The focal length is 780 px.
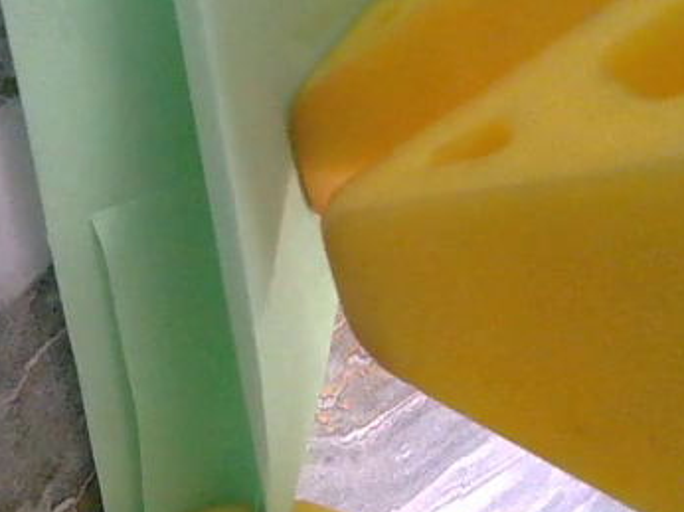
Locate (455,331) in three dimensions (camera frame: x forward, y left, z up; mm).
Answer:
(57, -8, -5)

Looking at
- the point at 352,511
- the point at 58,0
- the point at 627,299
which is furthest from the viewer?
the point at 352,511

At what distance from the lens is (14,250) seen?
7.0 cm

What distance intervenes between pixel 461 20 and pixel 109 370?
0.158 ft

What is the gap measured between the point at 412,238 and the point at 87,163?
3.4cm

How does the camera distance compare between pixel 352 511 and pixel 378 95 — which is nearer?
pixel 378 95

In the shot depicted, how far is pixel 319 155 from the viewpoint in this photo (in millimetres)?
81

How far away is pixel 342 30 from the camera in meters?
0.089

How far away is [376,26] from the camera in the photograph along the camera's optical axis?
81 millimetres

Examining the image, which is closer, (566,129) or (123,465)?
(566,129)

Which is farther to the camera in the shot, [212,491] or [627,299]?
[212,491]

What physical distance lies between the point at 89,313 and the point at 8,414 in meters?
0.012

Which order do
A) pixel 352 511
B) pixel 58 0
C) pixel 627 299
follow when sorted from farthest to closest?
pixel 352 511 → pixel 58 0 → pixel 627 299

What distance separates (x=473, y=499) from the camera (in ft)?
0.438

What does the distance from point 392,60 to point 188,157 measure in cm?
2.2

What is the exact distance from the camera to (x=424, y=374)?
62 mm

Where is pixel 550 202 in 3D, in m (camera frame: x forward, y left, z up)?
(0.045, -0.012, 0.003)

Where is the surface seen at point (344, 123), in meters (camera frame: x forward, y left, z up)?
(0.079, 0.000, 0.013)

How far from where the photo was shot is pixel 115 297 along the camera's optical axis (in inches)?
2.94

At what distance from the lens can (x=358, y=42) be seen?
0.080 meters

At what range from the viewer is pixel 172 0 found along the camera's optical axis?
2.88 inches

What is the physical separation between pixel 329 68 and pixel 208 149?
0.050 ft

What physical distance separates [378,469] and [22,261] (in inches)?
2.50
